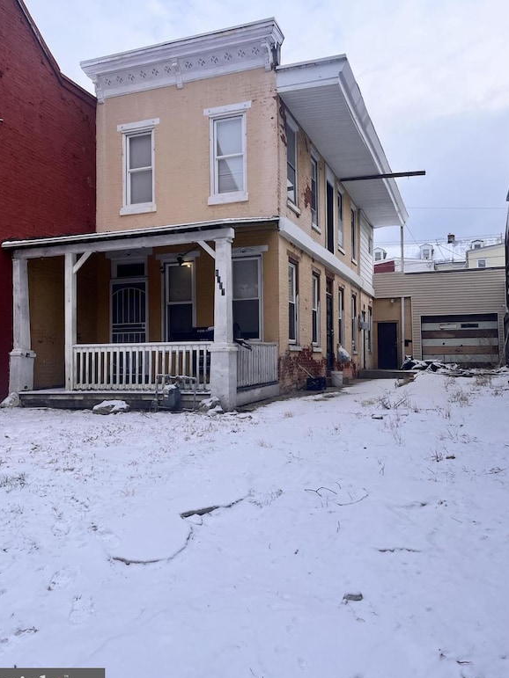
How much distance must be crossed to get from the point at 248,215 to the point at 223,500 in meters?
8.21

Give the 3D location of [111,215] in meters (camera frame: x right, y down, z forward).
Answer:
(-3.35, -2.89, 12.58)

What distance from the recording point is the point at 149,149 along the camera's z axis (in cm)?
1246

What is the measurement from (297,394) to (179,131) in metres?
6.47

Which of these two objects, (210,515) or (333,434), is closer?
(210,515)

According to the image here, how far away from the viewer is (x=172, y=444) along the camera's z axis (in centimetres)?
607

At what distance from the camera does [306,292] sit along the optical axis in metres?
13.2

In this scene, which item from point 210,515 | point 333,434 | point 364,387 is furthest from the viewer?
point 364,387

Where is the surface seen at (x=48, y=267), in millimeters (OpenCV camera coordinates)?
(-4388, -1523, 11503)

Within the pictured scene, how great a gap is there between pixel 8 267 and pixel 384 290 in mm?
17163

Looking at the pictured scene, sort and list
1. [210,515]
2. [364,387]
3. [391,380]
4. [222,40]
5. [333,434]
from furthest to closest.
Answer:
1. [391,380]
2. [364,387]
3. [222,40]
4. [333,434]
5. [210,515]

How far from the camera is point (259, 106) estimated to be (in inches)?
446

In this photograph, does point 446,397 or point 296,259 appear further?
point 296,259

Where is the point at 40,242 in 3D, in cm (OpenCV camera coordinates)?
(-391, -178, 987)

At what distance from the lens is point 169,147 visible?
39.7 ft

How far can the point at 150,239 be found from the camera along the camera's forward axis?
9.67 metres

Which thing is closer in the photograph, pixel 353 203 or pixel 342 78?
pixel 342 78

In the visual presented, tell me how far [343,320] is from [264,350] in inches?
276

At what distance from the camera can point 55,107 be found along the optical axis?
11.8 m

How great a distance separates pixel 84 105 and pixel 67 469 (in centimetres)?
1048

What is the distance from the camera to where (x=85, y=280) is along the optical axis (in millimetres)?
12527

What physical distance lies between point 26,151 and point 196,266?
4.16 metres

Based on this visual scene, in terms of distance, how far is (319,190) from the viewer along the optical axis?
14.3 metres
